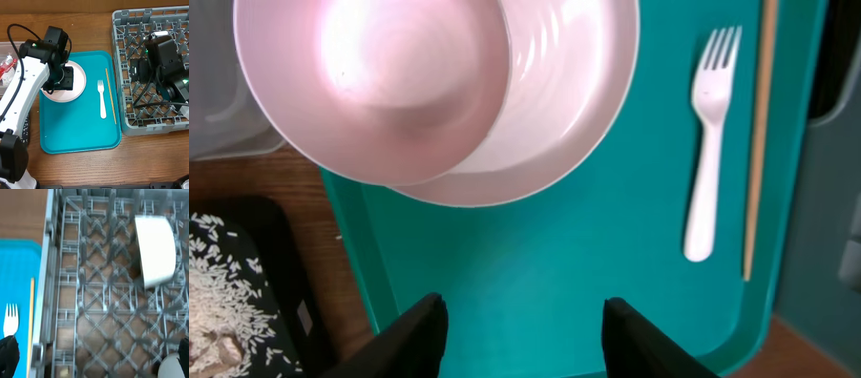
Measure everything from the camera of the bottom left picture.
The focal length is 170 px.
Please give the horizontal and the vertical move that line up the jaws with the cup located at <155, 249>. Use millimeters. No need to be exact. Number only. Use signs: + is right and down.

76, -17

What lateral correction lines the TCP up with the rack located at <89, 294>, in millimeters? No need to be exact. Number only. Use signs: + is right.

-20

fingertips to the rack located at <89, 294>, forward component along the gripper's axis only, in millimeters? No need to be exact. Number only.

220

If the end effector travels 200 mm straight along where it's pointed, does it stop short of the cup located at <155, 249>? (yes/no)

No

